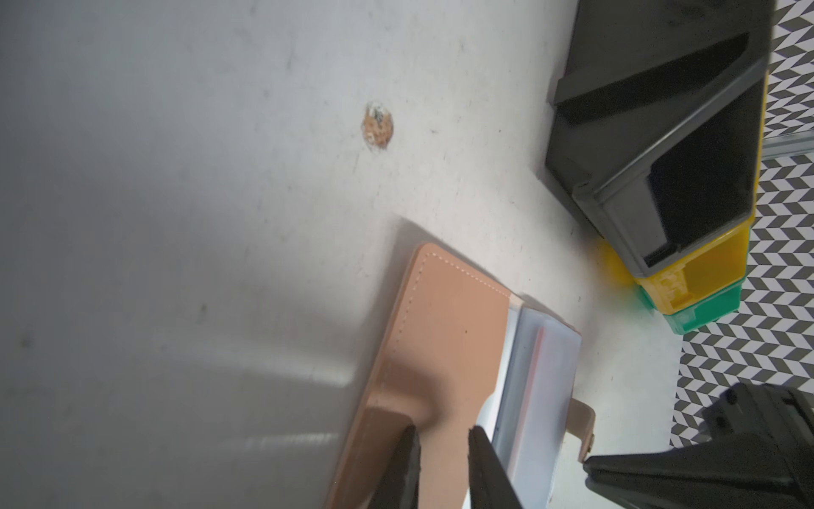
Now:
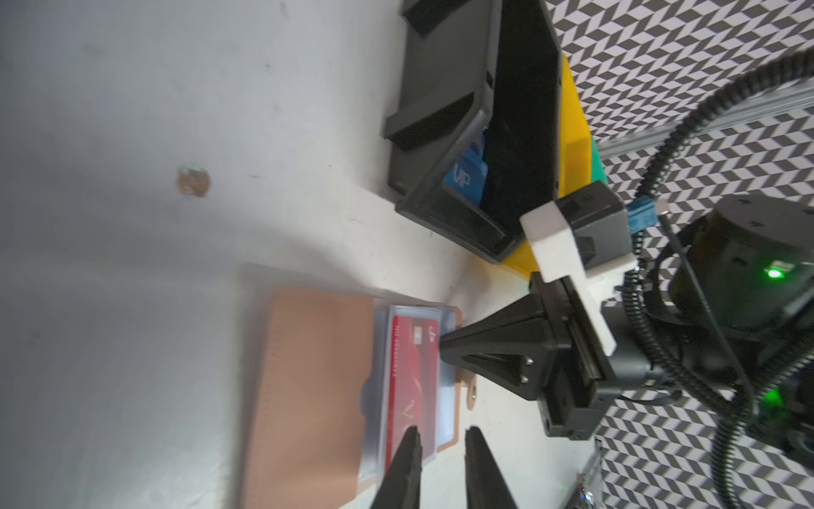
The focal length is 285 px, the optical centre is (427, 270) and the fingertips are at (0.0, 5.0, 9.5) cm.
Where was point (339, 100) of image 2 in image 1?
[517, 48]
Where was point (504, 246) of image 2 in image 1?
[661, 257]
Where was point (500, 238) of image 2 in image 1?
[660, 245]
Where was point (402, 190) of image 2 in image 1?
[582, 171]
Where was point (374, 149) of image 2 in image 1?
[538, 118]
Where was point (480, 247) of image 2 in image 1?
[633, 253]
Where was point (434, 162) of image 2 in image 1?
[651, 136]
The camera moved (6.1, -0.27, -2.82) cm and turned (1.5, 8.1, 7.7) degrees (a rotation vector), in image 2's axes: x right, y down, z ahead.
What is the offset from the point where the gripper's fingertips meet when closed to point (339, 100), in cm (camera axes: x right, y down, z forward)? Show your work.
Match in image 1: (517, 48)
Lens distortion: small
Corrected for the turn = (517, 48) rotated by (-1.5, -8.1, -7.7) degrees = (445, 58)
Disparity in x = 445 - 339 = 106 px
Pixels from centre = 445 - 427 = 18 px
Depth = (focal length · move right - pixels from centre · move ahead) / disparity = (285 · 6.1 - 18 · (-2.82)) / 106 = (1738.5 - (-50.76)) / 106 = 1789.26 / 106 = 16.9 cm
Right of the camera ≈ -5.3 cm
Down from the camera ≈ -9.5 cm
From the fingertips = (right, down, depth) - fingertips = (-5.3, -9.5, 16.9) - (0.0, 5.0, 9.5) = (-5.3, -14.5, 7.4) cm
Is that point where the fingertips would close? no
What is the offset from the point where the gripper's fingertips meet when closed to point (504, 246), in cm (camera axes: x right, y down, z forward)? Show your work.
Match in image 1: (661, 257)
Lens distortion: small
Corrected for the turn = (661, 257) rotated by (-1.5, -8.1, -7.7) degrees = (597, 240)
Disparity in x = 597 - 504 = 93 px
Pixels from centre = 597 - 427 = 170 px
Depth = (focal length · move right - pixels from centre · move ahead) / disparity = (285 · 6.1 - 170 · (-2.82)) / 93 = (1738.5 - (-479.4)) / 93 = 2217.9 / 93 = 23.8 cm
Right of the camera = (x - centre x) · depth / focal length = (504 - 427) · 23.8 / 285 = 6.4 cm
Down from the camera = (y - centre y) · depth / focal length = (246 - 270) · 23.8 / 285 = -2.0 cm
From the fingertips = (right, down, depth) - fingertips = (6.4, -2.0, 23.8) - (0.0, 5.0, 9.5) = (6.4, -7.0, 14.3) cm
Is that point where the fingertips would close? no
